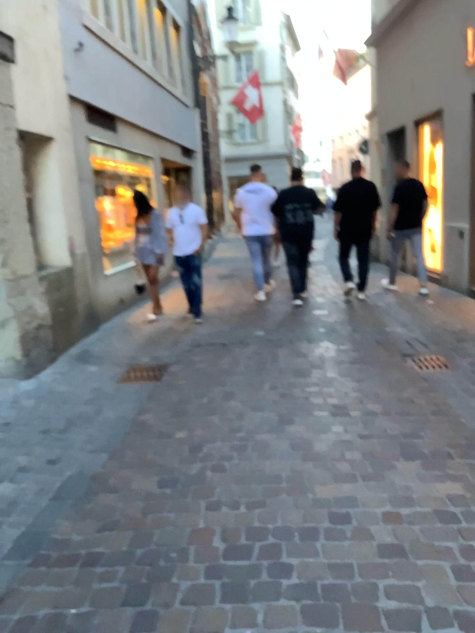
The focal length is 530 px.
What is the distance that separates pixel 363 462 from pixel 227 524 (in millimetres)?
839

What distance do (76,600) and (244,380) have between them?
231 centimetres

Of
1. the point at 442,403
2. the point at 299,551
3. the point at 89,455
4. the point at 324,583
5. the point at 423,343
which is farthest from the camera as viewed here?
the point at 423,343

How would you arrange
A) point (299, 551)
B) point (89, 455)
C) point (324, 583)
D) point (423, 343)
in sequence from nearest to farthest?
point (324, 583)
point (299, 551)
point (89, 455)
point (423, 343)

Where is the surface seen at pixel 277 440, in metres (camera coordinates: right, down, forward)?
(0.23, 0.74, 3.03)

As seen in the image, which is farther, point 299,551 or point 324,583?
point 299,551

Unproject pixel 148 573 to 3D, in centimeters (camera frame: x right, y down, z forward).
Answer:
(-33, 98, 197)

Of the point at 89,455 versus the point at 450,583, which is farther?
the point at 89,455

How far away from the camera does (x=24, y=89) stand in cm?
441

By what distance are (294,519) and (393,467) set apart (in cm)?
68

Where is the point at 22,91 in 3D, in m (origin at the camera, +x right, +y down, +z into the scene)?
(-1.76, -1.79, 4.38)

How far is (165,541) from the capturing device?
2.17m

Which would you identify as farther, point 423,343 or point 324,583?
point 423,343

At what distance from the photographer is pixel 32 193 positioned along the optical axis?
4.57 meters

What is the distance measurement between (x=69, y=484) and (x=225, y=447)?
839 mm

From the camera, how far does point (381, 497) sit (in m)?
2.38

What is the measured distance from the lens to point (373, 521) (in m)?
2.19

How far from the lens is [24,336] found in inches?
179

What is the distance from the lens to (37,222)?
468 cm

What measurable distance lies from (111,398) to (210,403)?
80 cm

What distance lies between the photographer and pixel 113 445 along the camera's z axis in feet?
10.3

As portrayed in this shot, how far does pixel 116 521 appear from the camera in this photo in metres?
2.34

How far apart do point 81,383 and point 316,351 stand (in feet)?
6.34
